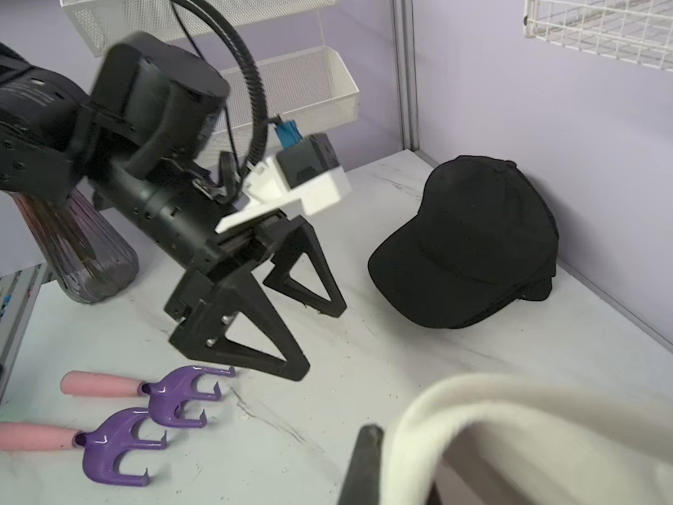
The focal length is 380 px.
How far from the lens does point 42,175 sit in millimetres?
264

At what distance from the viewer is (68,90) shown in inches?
11.22

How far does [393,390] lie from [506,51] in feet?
1.46

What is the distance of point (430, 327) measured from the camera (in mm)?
441

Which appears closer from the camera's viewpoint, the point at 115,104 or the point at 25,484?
the point at 115,104

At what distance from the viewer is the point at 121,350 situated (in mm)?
556

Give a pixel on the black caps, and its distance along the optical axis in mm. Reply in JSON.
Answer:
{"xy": [471, 244], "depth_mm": 429}

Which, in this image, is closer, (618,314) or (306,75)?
(618,314)

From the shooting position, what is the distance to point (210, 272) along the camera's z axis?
260 mm

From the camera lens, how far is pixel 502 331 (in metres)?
0.44

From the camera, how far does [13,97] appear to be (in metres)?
0.26

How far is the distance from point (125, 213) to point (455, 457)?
28.2 cm

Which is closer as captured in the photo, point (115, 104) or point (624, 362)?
point (115, 104)

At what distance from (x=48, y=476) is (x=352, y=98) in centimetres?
56.2

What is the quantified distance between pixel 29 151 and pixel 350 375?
13.35 inches

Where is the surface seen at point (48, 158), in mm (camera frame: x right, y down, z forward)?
(-176, -56, 258)

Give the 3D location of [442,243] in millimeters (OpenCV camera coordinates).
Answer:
(135, -12, 460)

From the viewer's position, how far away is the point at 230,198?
282 millimetres
